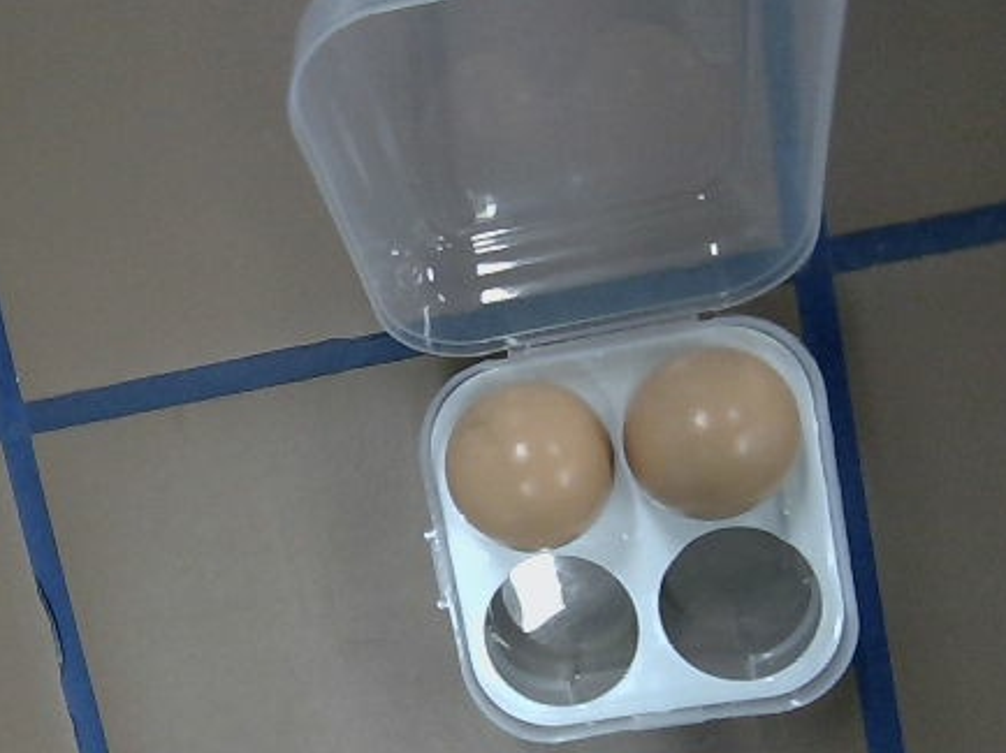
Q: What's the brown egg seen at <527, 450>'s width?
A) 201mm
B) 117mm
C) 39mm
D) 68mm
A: C
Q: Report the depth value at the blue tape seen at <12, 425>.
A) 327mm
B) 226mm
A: A
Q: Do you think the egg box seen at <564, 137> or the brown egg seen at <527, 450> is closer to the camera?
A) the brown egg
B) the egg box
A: A
